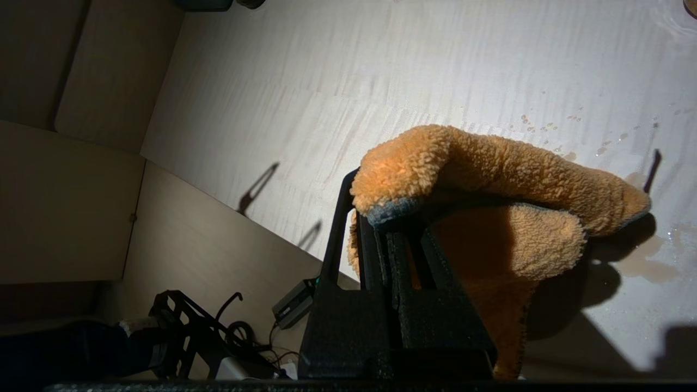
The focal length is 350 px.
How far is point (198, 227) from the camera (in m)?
2.243
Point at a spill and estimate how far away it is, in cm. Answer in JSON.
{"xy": [659, 273], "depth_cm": 25.3}
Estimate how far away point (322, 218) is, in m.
0.435
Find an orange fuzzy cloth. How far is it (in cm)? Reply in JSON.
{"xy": [512, 244], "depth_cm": 16.2}
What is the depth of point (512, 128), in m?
0.328
